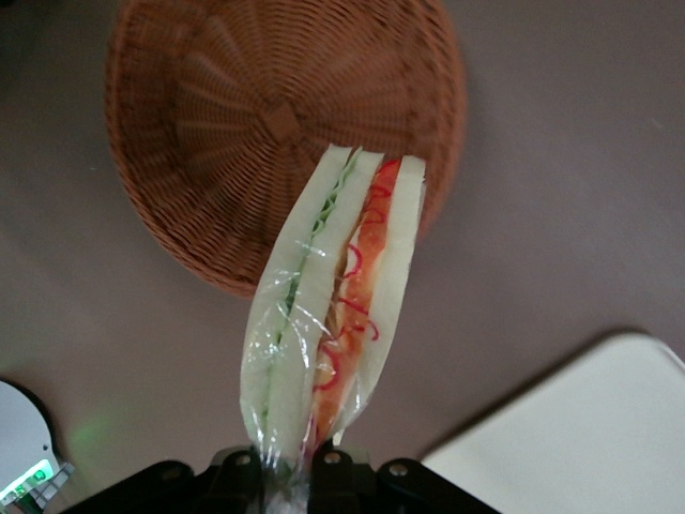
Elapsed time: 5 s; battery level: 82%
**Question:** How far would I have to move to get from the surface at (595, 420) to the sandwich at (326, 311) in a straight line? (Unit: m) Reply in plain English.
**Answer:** Close to 0.341m.

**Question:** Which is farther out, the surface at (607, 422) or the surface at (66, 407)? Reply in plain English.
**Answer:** Probably the surface at (66, 407).

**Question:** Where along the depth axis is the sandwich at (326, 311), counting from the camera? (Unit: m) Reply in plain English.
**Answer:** I'd estimate 0.137m.

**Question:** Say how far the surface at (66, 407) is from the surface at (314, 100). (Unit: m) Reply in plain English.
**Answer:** Somewhere around 0.495m.

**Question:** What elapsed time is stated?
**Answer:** 5 seconds.

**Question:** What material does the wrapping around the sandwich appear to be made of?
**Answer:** The wrapping appears to be made of clear plastic.

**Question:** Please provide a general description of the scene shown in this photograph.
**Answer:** A black gripper holds a sandwich in clear plastic wrapping above a plain greyish-brown surface. A round, reddish-brown woven basket lies beyond it and appears to be empty. A white object with rounded corners is partly visible at the lower right, and a pale device with a green light is at the lower left.

